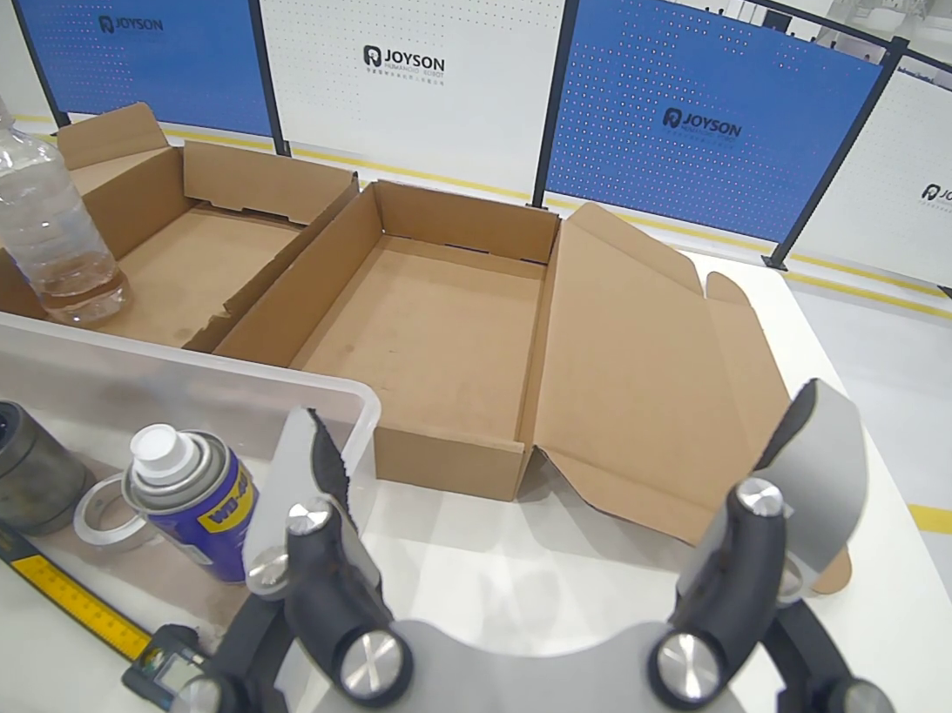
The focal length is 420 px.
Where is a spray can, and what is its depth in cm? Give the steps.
Position in the image: (196, 501)
Opposite edges: (165, 537), (235, 454)
Apparent span = √((235 - 165)² + (537 - 454)²) = 109 px
Physical span ≈ 4.8 cm
Depth = focal length × physical span / apparent span = 420 × 4.8 / 109 = 18.5 cm
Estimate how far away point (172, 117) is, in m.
2.224
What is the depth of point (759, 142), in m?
2.034
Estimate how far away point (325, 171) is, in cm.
44.7
